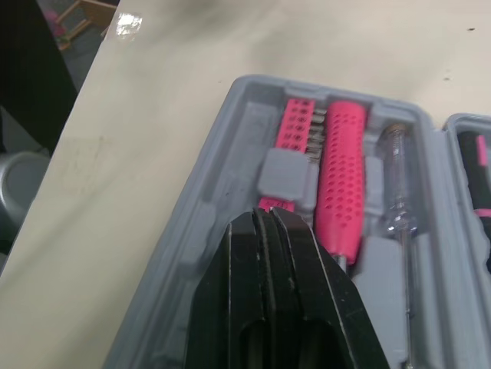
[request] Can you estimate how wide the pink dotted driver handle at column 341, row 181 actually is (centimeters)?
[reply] ~2.1 cm.
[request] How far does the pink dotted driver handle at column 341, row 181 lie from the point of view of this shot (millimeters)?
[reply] ~140 mm.
